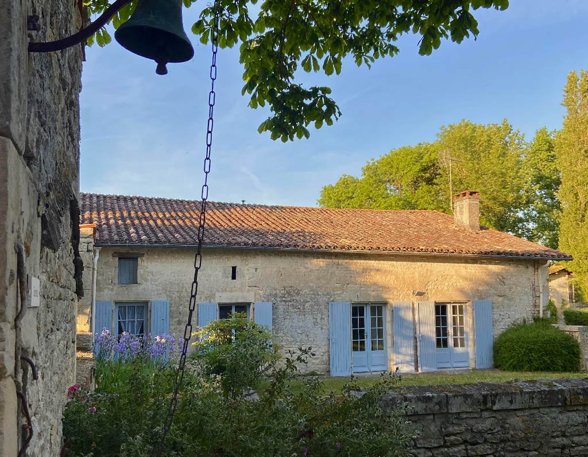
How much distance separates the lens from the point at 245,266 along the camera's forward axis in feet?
39.0

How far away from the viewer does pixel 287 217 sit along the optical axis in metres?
14.8

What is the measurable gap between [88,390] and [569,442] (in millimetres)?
4369

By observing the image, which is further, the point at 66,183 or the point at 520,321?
the point at 520,321

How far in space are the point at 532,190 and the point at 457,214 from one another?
47.2ft

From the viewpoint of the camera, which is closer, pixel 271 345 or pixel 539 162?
pixel 271 345

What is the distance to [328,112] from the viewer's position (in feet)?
15.4

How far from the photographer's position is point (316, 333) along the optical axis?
40.2 ft

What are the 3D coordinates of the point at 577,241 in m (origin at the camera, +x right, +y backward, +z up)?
(13.50, -23.59, -0.61)

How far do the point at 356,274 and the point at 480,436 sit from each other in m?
8.59

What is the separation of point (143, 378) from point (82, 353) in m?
2.51

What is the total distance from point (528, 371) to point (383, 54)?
10900 millimetres

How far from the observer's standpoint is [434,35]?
400cm

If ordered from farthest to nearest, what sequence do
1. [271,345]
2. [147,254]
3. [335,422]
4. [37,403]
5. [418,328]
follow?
[418,328]
[147,254]
[271,345]
[335,422]
[37,403]

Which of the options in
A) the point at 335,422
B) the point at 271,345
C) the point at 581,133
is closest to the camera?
the point at 335,422

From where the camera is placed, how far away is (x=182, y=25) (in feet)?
7.91

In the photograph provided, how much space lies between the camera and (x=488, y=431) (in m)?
4.32

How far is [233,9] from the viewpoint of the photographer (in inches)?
174

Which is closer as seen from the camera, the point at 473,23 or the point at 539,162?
the point at 473,23

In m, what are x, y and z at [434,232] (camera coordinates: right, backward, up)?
(4.26, -15.06, -0.13)

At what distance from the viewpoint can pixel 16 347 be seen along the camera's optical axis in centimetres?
154

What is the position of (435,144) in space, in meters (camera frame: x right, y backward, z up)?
(8.53, -29.91, 5.04)

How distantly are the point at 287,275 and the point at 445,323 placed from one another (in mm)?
5012
